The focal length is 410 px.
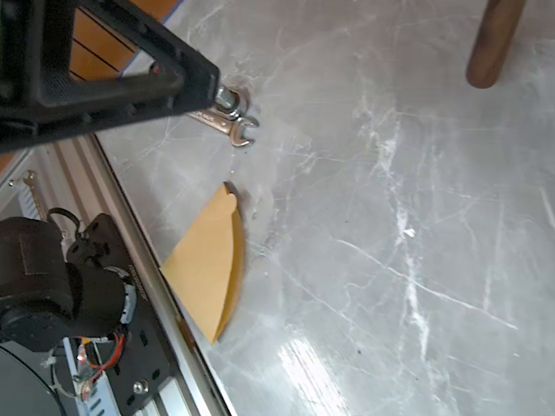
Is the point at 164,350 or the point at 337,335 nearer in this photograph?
the point at 337,335

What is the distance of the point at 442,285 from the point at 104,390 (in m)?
0.334

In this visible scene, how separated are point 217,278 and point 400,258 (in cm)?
16.0

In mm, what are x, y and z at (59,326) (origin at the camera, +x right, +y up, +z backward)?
(-170, -87, -330)

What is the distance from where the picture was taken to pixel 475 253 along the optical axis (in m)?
0.284

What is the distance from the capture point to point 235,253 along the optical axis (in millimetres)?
369

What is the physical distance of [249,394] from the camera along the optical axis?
0.339 metres

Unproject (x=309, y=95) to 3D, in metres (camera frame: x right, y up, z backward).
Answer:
(0.031, 0.100, -0.388)

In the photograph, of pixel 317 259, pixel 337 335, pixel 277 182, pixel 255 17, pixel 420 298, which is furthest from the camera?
pixel 255 17

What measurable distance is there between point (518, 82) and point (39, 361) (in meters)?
0.536

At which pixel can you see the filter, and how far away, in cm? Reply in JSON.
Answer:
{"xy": [210, 264], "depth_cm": 37.9}

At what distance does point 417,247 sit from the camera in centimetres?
30.4

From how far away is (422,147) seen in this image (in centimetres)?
32.1

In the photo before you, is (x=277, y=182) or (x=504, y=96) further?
(x=277, y=182)

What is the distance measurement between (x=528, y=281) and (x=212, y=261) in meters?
0.251

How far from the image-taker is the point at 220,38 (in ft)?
1.531

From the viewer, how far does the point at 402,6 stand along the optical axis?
0.364m

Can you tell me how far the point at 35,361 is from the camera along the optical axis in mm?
473
